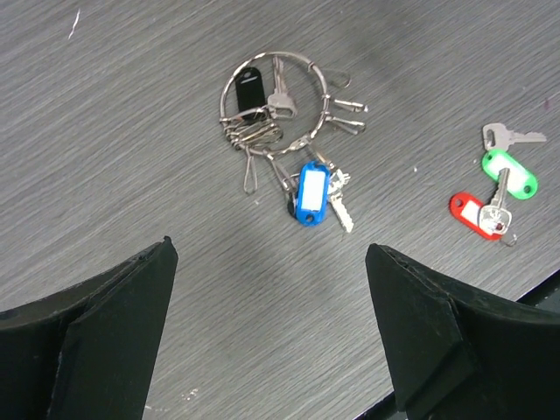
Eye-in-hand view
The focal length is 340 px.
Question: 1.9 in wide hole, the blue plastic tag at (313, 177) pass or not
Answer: yes

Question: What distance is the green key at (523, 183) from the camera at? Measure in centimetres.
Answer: roughly 26.7 cm

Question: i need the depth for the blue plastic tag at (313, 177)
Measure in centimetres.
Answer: roughly 25.2 cm

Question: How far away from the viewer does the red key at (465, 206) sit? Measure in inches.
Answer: roughly 10.4 in

